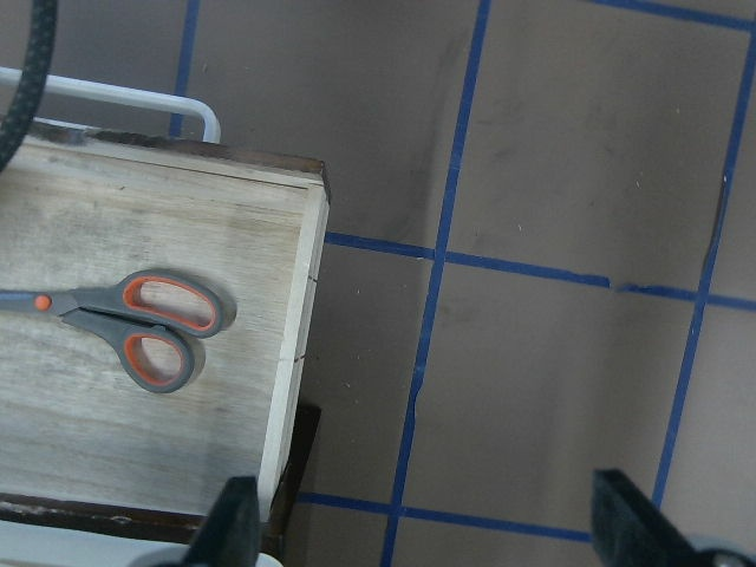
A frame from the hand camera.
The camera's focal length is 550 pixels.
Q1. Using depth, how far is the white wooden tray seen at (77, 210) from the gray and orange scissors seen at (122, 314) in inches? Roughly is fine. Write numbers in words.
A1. three inches

